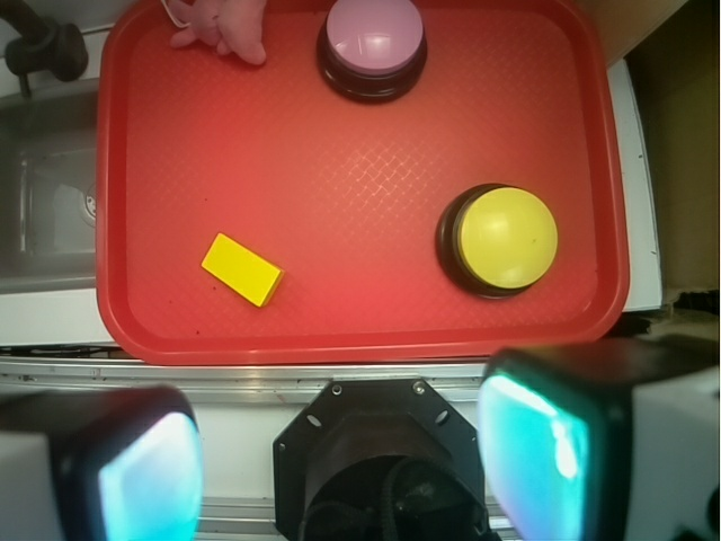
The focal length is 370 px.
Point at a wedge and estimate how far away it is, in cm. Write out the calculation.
Location: (242, 268)
Edge pixels: (231, 287), (252, 252)
Apparent size = √((252 - 231)² + (287 - 252)²) = 41 px
Real size ≈ 3.6 cm
Depth = focal length × real size / apparent size = 370 × 3.6 / 41 = 32.5 cm
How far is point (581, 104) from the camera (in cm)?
34.6
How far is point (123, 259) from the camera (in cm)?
33.1
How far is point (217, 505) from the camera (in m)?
0.327
